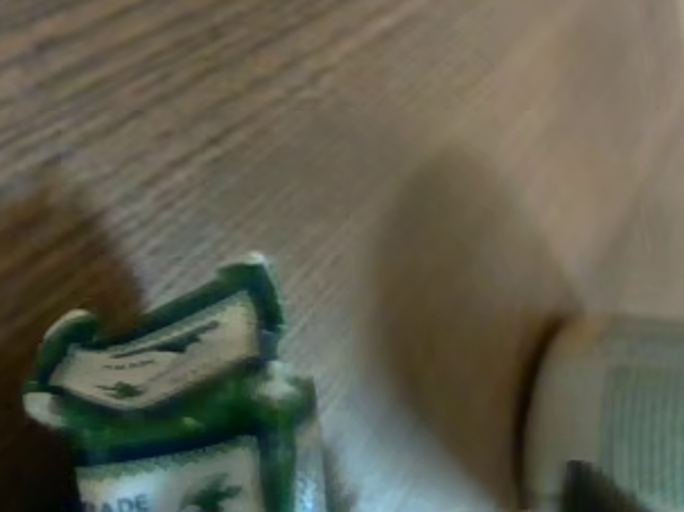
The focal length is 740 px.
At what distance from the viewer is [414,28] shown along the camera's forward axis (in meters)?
0.152

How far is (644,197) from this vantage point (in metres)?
0.266

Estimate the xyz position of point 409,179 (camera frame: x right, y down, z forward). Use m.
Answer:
(0.014, -0.016, 0.152)

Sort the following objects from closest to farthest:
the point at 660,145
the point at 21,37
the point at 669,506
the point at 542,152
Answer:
the point at 21,37
the point at 669,506
the point at 542,152
the point at 660,145

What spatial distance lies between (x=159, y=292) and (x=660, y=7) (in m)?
0.247

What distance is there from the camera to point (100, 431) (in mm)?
67

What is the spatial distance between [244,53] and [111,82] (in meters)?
0.026

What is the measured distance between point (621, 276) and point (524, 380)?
7.7cm

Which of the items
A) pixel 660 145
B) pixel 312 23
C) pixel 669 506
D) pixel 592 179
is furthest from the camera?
pixel 660 145

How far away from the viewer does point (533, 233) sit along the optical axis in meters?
0.197

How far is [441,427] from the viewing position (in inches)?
6.46

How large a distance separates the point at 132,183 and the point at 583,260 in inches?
6.29

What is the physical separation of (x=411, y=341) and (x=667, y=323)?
0.077 metres

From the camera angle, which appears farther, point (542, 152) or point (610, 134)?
point (610, 134)

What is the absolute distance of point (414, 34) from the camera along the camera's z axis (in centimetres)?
15.2

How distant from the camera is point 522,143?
0.191 meters

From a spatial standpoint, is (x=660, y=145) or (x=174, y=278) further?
(x=660, y=145)

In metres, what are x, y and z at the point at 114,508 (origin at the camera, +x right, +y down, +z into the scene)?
(-0.020, 0.022, 0.066)

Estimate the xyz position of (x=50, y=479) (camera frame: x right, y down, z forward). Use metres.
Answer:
(-0.037, 0.028, 0.094)

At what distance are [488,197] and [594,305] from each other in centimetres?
7.6

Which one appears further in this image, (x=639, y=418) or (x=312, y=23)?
(x=639, y=418)

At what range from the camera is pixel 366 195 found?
0.141 metres

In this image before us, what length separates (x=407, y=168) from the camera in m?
0.152
